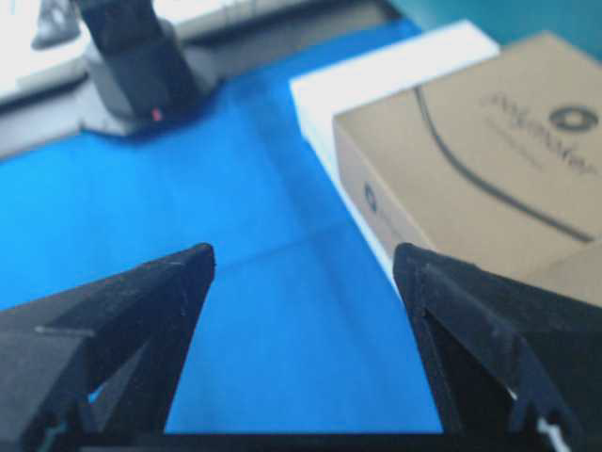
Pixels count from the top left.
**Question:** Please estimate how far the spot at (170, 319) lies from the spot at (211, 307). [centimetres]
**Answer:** About 44.4 cm

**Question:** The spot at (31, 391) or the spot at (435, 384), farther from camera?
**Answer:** The spot at (435, 384)

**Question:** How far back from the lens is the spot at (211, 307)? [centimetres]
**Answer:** About 56.5 cm

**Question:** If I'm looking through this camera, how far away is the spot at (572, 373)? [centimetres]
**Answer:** About 7.8 cm

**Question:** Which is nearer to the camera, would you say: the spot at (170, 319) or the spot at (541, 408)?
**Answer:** The spot at (541, 408)

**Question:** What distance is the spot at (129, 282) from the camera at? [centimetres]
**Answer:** About 11.5 cm

